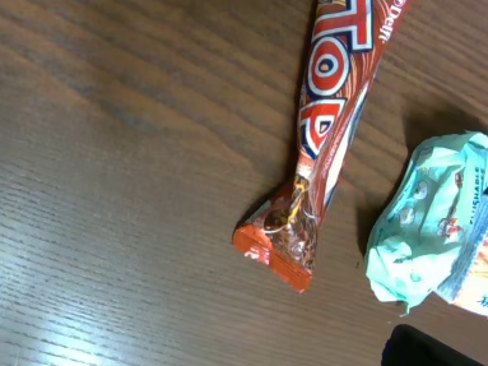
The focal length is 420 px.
How long is the teal packet at its longest point? Tell me briefly.
The maximum extent of the teal packet is roughly 0.111 metres.
